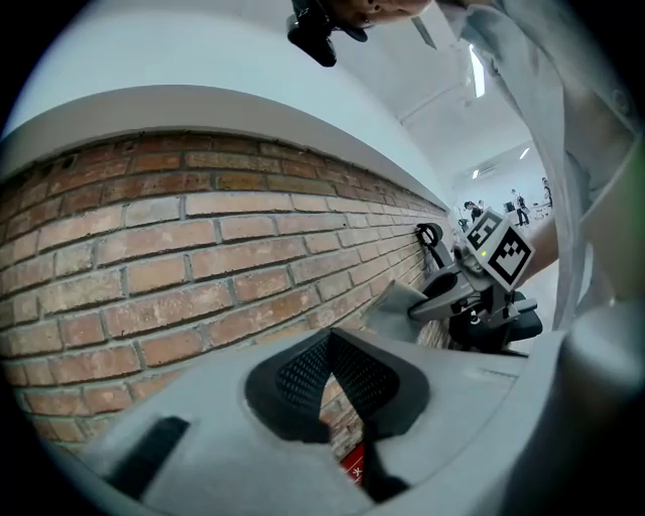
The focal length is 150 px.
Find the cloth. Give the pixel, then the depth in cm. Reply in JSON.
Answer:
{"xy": [395, 302], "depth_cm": 20.9}

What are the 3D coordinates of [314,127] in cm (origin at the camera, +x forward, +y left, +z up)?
(32.5, 2.8, 33.4)

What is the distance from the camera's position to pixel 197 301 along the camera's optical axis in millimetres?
200

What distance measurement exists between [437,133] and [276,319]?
13.157 ft

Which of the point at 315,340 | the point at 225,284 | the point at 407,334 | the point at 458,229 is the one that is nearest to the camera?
the point at 315,340

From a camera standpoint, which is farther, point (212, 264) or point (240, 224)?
point (240, 224)

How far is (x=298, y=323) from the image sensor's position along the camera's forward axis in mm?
301

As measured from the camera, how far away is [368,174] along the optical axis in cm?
68.9

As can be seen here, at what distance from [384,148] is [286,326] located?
0.741m

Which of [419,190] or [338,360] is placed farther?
[419,190]

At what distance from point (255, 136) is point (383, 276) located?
0.594 meters

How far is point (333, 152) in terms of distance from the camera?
1.483ft

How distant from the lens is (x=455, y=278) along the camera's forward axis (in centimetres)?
18.7

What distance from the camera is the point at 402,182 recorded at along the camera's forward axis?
835 mm

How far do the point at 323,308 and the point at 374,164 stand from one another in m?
0.605

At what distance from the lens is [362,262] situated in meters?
0.479

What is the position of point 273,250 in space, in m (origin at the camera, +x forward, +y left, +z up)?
(0.309, 0.109, 0.012)

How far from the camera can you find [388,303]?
0.686ft
